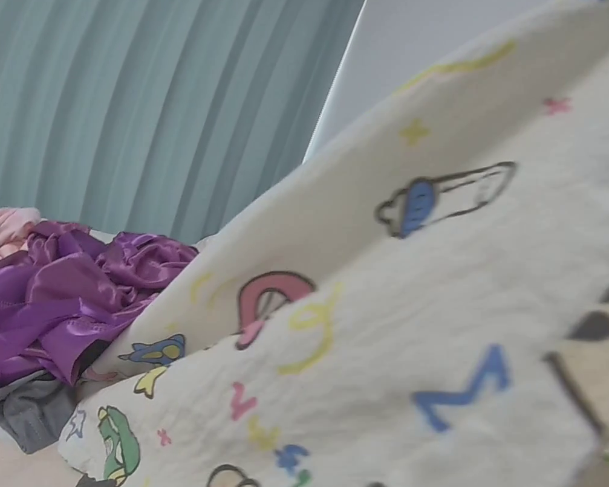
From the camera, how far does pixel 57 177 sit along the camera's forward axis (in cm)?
108.7

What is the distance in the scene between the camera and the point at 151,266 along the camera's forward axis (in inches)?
11.27

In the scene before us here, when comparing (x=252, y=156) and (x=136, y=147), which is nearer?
(x=136, y=147)

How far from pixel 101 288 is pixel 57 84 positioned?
1.366m

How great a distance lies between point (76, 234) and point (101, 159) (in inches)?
45.64

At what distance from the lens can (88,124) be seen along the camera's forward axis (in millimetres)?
1122

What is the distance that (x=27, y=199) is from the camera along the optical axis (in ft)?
3.377

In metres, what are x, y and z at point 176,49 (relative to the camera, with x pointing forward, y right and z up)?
(1.239, -0.510, 0.867)

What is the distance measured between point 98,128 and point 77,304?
4.262ft

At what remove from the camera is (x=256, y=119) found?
151.8 centimetres

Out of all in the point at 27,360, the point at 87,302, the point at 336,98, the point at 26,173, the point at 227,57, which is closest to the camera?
the point at 27,360

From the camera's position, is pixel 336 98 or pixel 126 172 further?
pixel 336 98

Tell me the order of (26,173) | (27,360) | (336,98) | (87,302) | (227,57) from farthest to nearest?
(336,98)
(227,57)
(26,173)
(87,302)
(27,360)

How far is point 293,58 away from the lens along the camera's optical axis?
1525 mm

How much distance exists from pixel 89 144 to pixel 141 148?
21.7 centimetres

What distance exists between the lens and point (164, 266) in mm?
294

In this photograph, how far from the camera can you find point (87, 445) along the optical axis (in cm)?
12.2

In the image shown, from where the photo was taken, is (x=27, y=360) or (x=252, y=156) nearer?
(x=27, y=360)

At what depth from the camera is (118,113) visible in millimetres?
1180

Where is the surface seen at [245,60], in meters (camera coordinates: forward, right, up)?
(1.413, -0.250, 0.871)

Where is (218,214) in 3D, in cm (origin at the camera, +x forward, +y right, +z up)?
(154.1, -41.8, 15.4)

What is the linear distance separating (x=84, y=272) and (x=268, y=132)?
57.84 inches

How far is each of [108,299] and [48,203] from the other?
4.198 ft
